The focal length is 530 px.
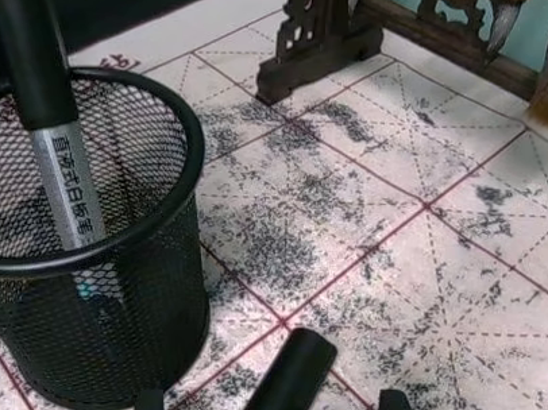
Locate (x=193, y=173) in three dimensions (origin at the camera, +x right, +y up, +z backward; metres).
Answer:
(-0.023, 0.009, -0.152)

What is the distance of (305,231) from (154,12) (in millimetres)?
239

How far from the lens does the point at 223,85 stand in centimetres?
34.5

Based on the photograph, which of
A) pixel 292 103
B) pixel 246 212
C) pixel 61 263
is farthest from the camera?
pixel 292 103

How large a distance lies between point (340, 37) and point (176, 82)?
4.24 inches

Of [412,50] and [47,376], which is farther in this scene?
[412,50]

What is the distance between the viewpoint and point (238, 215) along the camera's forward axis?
0.27m

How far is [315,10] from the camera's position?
0.32 meters

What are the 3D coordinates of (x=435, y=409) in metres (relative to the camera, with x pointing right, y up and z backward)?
(0.062, -0.079, -0.204)

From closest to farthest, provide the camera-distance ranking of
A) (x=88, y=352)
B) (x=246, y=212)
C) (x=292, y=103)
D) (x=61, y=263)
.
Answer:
(x=61, y=263) → (x=88, y=352) → (x=246, y=212) → (x=292, y=103)

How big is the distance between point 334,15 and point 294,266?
162 millimetres

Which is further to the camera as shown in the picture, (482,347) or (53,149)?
(482,347)

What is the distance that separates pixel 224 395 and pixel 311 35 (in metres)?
0.22

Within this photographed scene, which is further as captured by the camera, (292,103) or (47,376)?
(292,103)

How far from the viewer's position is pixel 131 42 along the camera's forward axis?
377 millimetres

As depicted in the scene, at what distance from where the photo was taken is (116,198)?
9.01 inches

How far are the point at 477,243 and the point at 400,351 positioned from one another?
0.245ft

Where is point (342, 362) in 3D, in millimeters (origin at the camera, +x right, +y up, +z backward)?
(28, -65, -216)

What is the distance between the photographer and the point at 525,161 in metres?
0.31

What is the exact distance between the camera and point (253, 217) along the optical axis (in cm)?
26.7

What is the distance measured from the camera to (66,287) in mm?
139

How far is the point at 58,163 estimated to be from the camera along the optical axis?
0.568ft

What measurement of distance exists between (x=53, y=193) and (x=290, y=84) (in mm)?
193
